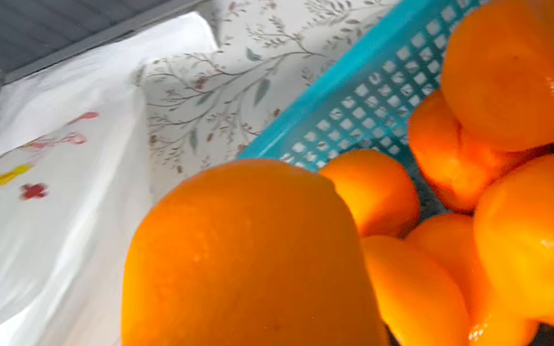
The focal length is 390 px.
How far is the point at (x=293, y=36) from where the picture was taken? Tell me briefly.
The point at (x=293, y=36) is at a depth of 15.0 inches.

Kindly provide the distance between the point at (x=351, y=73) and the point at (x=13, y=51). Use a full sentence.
The estimated distance from the point at (x=13, y=51) to the point at (x=351, y=73) is 29.2 inches.

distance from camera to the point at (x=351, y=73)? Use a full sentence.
The picture puts the point at (x=351, y=73) at a depth of 8.8 inches.

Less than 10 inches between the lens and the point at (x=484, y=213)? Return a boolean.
true

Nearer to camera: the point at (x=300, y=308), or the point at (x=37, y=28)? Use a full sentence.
Comparing the point at (x=300, y=308) and the point at (x=37, y=28), the smaller distance from the camera belongs to the point at (x=300, y=308).

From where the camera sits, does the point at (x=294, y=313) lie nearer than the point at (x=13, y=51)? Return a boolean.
true

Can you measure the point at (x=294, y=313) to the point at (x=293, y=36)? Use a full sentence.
A string stretched from the point at (x=294, y=313) to the point at (x=293, y=36) would measure 13.7 inches.

